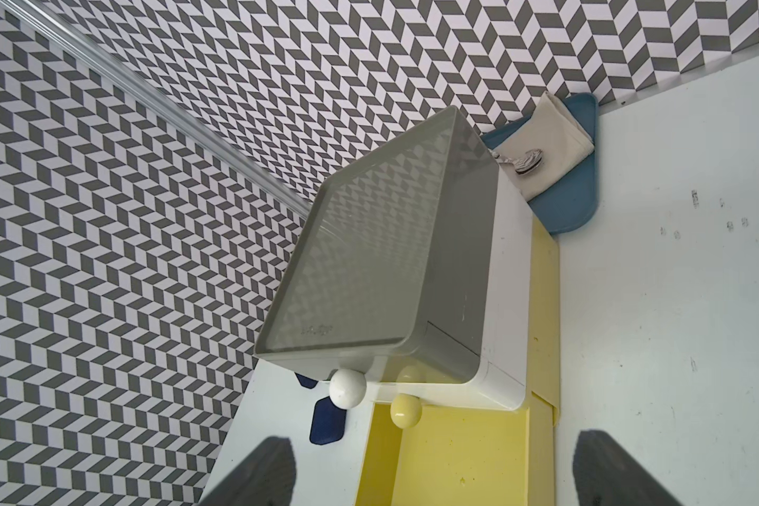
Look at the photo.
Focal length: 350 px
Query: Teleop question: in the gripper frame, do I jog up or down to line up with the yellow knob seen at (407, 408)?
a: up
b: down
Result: b
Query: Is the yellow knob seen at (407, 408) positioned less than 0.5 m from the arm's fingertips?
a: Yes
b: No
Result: a
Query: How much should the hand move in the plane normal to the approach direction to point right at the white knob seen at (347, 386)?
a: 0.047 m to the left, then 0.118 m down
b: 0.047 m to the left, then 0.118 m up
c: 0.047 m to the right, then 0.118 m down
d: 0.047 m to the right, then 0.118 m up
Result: a
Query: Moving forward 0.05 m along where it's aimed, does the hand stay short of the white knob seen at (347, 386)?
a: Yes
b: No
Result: a
